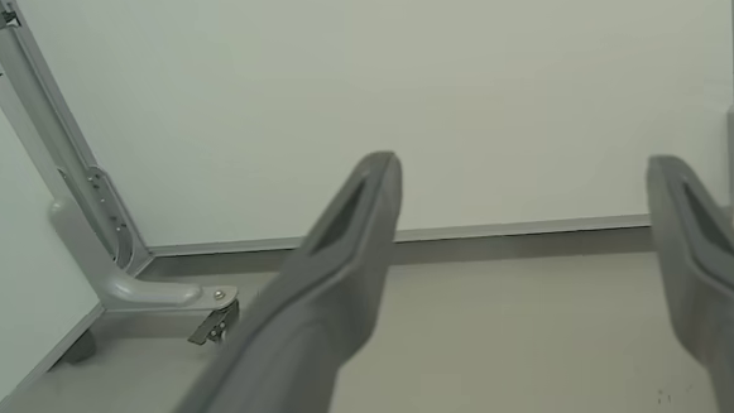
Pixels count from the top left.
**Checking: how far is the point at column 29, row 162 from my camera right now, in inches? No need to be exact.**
37

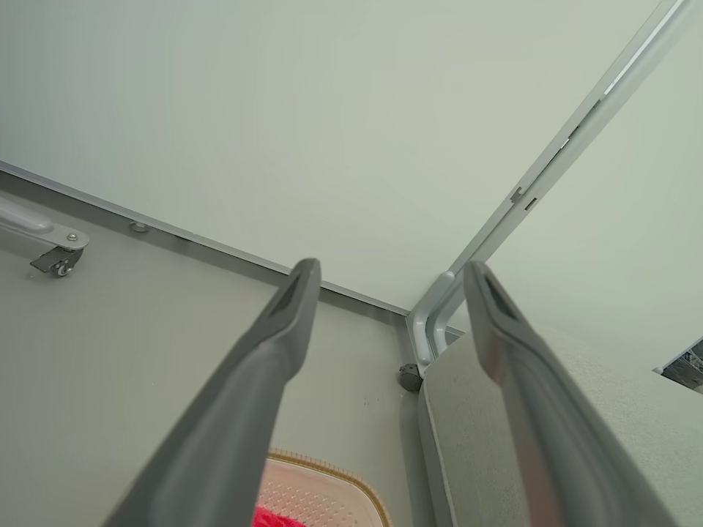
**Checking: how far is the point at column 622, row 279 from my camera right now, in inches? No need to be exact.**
37

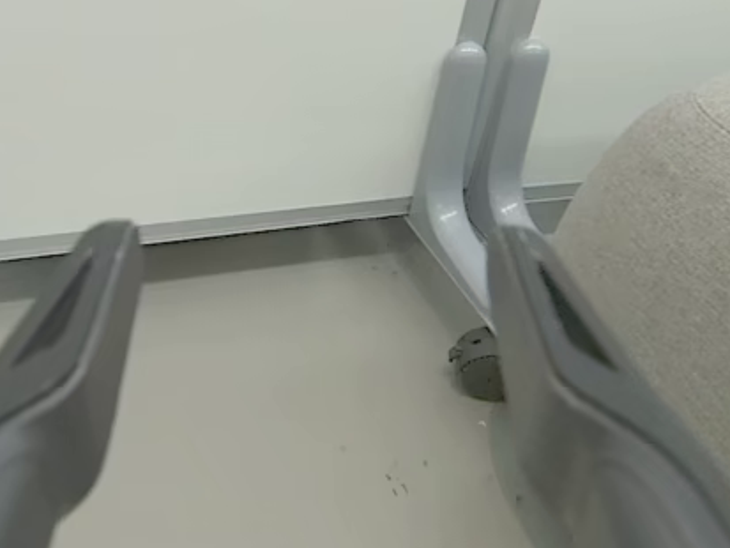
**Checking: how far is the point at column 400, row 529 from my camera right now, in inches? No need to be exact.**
25

